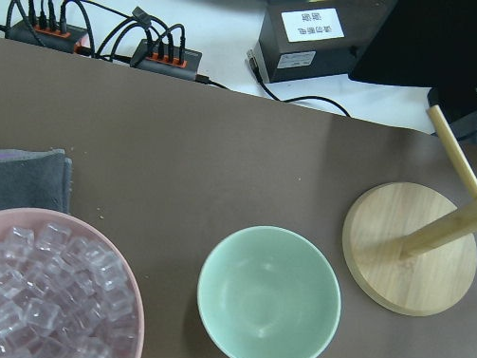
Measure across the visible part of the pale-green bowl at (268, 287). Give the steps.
Real size ≈ 13.3 cm
Edges: (198, 299), (339, 299)
Size in pixels = 339 - 198 = 141 px
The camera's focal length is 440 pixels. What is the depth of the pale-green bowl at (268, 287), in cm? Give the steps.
Depth = focal length * real size / size in pixels = 440 * 13.3 / 141 = 41.5 cm
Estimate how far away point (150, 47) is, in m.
0.611
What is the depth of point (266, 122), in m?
0.524
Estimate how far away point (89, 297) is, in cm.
38.7
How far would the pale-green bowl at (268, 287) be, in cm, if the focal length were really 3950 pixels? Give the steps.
Depth = focal length * real size / size in pixels = 3950 * 13.3 / 141 = 372.6 cm
